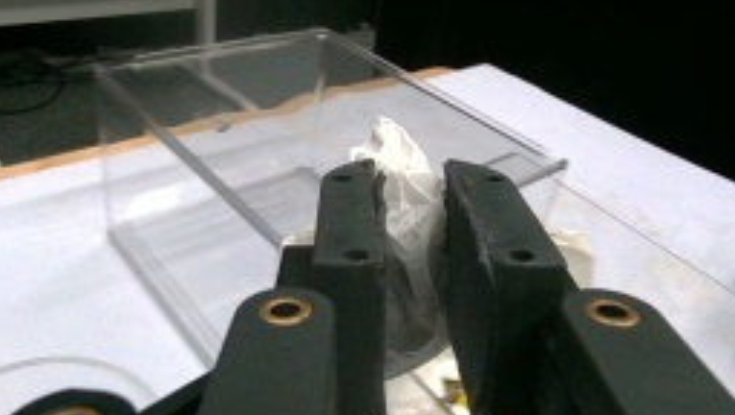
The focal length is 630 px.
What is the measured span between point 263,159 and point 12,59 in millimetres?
1772

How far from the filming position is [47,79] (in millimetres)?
1834

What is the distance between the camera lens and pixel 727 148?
3.107 feet

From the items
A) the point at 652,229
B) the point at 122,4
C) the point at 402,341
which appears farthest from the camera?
the point at 122,4

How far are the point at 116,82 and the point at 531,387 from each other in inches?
10.95

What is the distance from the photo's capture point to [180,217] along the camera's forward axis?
0.923 ft

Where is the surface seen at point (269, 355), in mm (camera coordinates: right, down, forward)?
(-10, 15, 63)

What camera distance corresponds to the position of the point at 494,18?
1.264 metres

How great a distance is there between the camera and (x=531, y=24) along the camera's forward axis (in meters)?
1.192

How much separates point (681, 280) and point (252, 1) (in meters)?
2.075

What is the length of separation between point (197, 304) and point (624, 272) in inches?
7.79

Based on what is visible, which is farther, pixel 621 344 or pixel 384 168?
pixel 384 168

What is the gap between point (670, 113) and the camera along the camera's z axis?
1007mm

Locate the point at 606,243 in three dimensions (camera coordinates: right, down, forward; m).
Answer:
(0.110, 0.016, 0.292)

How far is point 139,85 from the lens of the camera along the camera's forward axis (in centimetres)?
32.6

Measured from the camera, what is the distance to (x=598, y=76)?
43.26 inches

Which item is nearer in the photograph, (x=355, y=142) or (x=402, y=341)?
(x=402, y=341)

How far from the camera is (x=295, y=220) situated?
414mm

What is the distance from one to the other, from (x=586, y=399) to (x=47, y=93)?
6.512 ft

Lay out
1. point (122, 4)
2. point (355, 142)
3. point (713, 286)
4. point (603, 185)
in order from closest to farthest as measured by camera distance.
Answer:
point (713, 286) < point (355, 142) < point (603, 185) < point (122, 4)

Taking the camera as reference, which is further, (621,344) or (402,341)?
(402,341)

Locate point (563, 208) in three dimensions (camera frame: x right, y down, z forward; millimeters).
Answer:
(95, 0, 306)
